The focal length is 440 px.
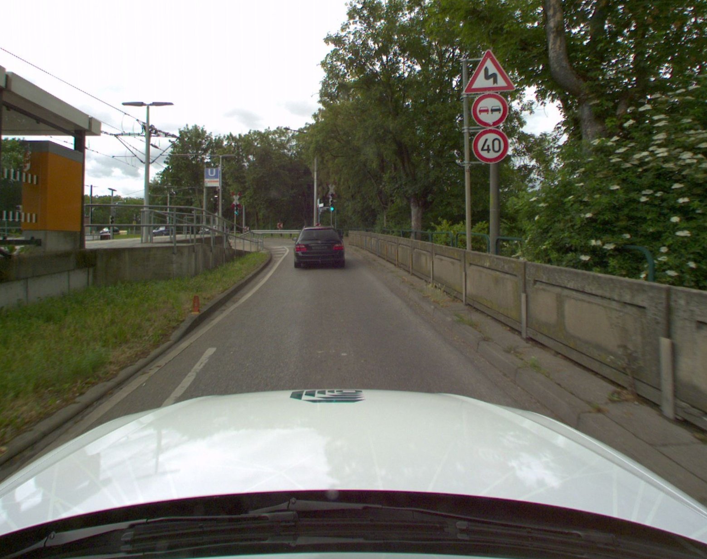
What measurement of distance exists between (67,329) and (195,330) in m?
1.62

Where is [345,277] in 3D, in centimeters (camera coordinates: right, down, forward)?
(-27, -7, 1233)

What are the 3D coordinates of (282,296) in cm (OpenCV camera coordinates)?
(-153, 35, 937)

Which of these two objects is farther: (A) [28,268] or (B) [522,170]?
(B) [522,170]

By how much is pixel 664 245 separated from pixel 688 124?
6.14 ft

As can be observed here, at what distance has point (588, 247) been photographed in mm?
7986

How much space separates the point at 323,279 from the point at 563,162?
20.7 feet

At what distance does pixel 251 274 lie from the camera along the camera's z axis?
1224 centimetres

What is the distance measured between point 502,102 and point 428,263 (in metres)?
3.76

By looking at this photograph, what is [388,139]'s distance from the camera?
1937 cm

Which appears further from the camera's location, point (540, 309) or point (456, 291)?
point (456, 291)

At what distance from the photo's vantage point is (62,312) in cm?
618

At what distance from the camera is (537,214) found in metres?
9.41

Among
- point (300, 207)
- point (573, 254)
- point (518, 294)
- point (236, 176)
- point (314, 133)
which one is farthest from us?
point (300, 207)

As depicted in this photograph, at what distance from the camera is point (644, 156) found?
7.76 meters

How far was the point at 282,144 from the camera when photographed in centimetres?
5275

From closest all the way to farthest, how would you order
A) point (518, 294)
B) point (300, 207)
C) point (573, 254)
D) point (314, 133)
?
point (518, 294) < point (573, 254) < point (314, 133) < point (300, 207)

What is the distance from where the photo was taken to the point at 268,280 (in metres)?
11.7

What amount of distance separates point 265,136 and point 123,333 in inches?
1918

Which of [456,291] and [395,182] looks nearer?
[456,291]

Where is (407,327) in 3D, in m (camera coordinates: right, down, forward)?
(0.76, 0.68, 6.65)

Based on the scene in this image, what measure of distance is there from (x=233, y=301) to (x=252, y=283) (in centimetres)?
248

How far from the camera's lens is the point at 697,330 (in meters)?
3.09
